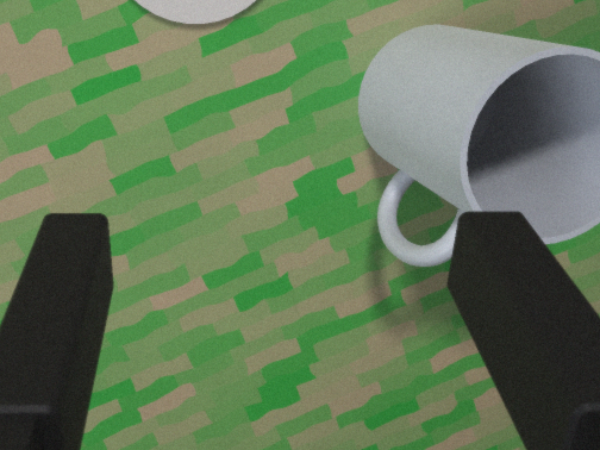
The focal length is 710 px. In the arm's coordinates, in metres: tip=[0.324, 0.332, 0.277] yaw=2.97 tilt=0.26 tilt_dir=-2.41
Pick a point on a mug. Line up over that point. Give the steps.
Mug: at (520, 139)
Spot straight below the gripper: (147, 49)
Offset right in the picture ≈ 0.194 m
Offset up in the picture ≈ -0.049 m
Picture right, in the arm's axes = (cos(yaw), sin(yaw)) = (cos(2.97), sin(2.97)) = (-0.985, 0.171)
Picture up, in the arm's axes = (-sin(yaw), cos(yaw)) = (-0.171, -0.985)
Move = offset right × picture right + offset up × picture up = 0.194 × (-0.985, 0.171) + (-0.049) × (-0.171, -0.985) = (-0.183, 0.081) m
Target = tip + move = (0.324, 0.332) + (-0.183, 0.081) = (0.141, 0.413) m
Distance to move = √((-0.183)² + 0.081²) = 0.200 m
Lined up before moving (within 0.02 m)? 0.200 ≥ 0.02, so no
